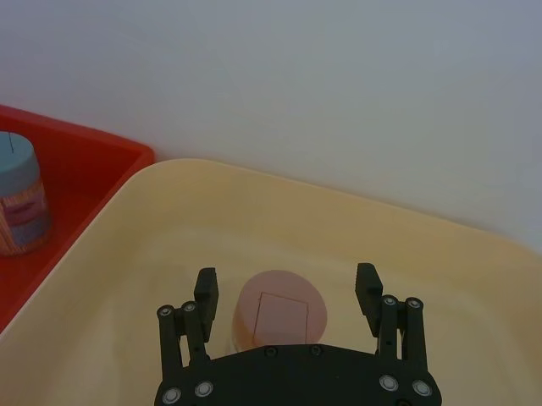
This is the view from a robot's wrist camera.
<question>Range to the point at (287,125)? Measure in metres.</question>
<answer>approx. 0.251 metres</answer>
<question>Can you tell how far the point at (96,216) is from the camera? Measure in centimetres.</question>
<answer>approx. 19.9 centimetres</answer>
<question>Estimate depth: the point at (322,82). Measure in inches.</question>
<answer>approx. 8.8 inches</answer>
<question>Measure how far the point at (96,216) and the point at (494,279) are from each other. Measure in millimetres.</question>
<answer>approx. 320 millimetres</answer>
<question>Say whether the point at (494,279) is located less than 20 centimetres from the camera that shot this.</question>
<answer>no</answer>
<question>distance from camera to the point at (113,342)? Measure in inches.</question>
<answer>approx. 8.5 inches</answer>
